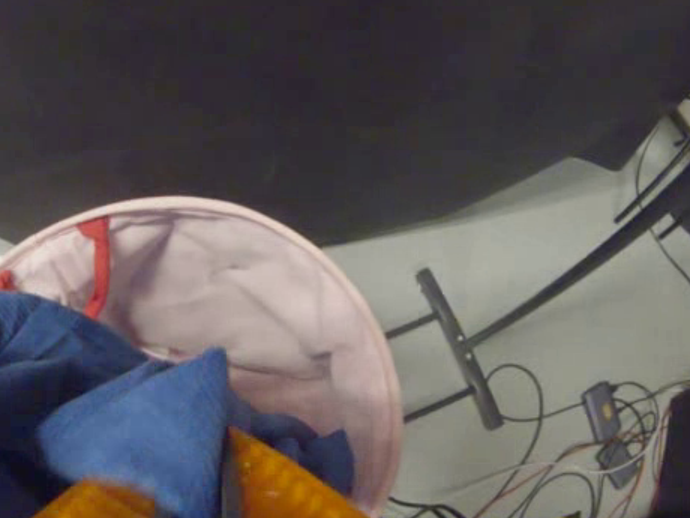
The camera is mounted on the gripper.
which is deeper the surface at column 393, row 225 or the surface at column 570, row 239
Answer: The surface at column 570, row 239.
The surface at column 182, row 17 is how far from the surface at column 404, row 138 (m)?
Answer: 0.320 m.
Please report the distance between the lens and the surface at column 254, row 464. In m, please.
Answer: 0.123 m.
The surface at column 426, row 283 is how far from the camera (m)?
Answer: 0.839 m.
For the surface at column 182, row 17 and the surface at column 404, row 138, which is farther from the camera?
Answer: The surface at column 404, row 138.
Looking at this photo, what's the depth of the surface at column 534, row 2 (m)?
Answer: 0.414 m.
